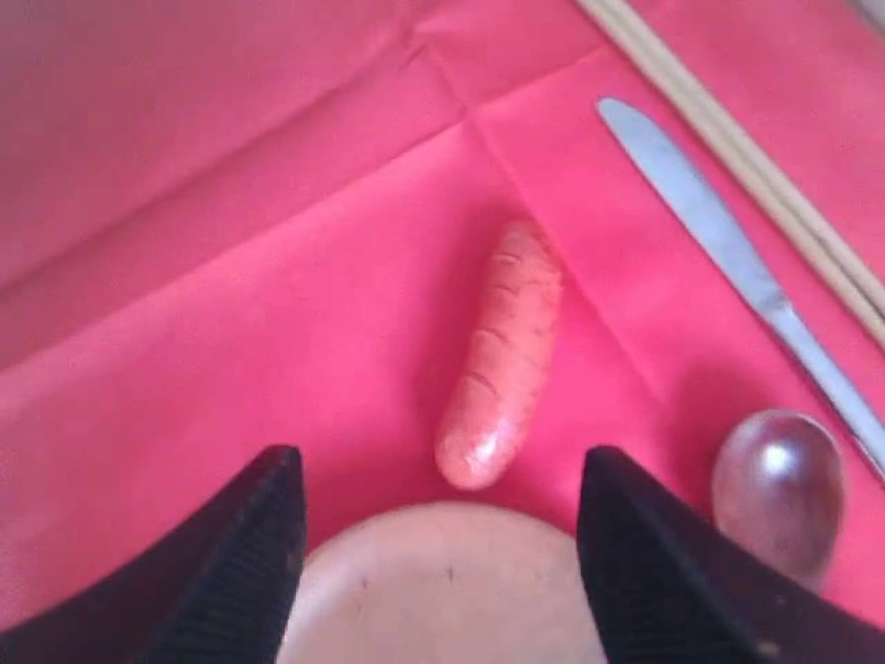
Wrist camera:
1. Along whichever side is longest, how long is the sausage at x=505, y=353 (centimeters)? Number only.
9.5
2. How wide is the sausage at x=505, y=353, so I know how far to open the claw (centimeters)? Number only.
2.7
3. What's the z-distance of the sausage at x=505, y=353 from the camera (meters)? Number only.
0.219
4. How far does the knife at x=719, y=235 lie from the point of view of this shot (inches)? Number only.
9.7
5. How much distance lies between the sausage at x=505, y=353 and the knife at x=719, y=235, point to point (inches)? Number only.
3.7
